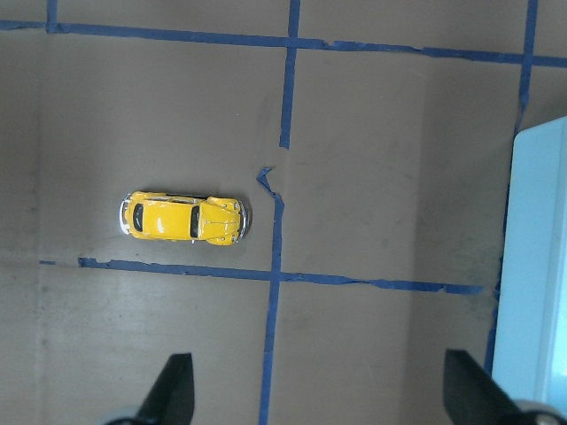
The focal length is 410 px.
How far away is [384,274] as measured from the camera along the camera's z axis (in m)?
0.434

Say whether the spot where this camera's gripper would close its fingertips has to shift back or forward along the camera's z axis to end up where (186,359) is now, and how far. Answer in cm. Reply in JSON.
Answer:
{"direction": "back", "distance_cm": 1.8}

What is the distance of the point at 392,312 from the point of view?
438 millimetres

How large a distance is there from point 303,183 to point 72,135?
0.800 feet

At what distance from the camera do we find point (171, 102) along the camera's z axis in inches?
16.45

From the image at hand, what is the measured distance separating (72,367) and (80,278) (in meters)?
0.101

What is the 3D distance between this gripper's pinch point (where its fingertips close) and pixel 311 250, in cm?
27.4

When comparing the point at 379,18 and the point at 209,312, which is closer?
the point at 379,18

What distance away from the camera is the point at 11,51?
0.413m

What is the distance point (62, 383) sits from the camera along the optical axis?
0.449m

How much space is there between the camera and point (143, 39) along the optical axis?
0.411 metres

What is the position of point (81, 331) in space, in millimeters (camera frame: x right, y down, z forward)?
(-224, 132, 443)

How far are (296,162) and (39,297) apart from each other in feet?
1.023

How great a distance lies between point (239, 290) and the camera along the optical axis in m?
0.438

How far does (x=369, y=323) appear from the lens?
0.440 metres

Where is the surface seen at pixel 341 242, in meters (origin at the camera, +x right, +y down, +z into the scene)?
(0.056, 0.034, 0.431)

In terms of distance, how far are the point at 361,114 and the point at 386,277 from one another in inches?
6.80

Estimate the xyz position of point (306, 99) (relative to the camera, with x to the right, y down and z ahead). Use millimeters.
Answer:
(18, -112, 416)

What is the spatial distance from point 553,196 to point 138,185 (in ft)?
1.272

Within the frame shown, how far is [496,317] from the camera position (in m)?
0.438

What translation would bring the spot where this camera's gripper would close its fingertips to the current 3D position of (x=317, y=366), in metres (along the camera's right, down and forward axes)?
(0.020, 0.110, 0.286)

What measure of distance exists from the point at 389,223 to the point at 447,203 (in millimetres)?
64

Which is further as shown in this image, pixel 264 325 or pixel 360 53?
pixel 264 325

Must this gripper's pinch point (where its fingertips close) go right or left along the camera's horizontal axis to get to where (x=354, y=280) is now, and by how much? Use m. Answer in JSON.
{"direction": "right", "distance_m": 0.059}
